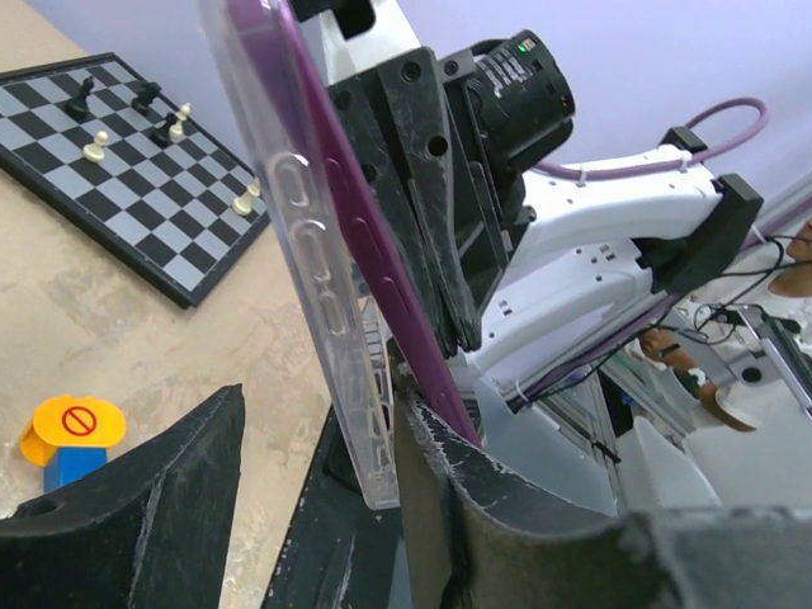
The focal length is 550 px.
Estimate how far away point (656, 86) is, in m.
0.655
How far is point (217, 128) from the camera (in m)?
0.792
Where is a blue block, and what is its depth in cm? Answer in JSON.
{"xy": [60, 468], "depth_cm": 35.5}
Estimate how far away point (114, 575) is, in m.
0.063
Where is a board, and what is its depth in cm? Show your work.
Pixel: (146, 199)
Opposite edges: (7, 72), (242, 253)
Span in the image = √((242 - 7)² + (253 - 72)²) = 297 px
Physical span ≈ 31.6 cm
Distance = focal length × physical span / span in the image = 550 × 31.6 / 297 = 58.5 cm
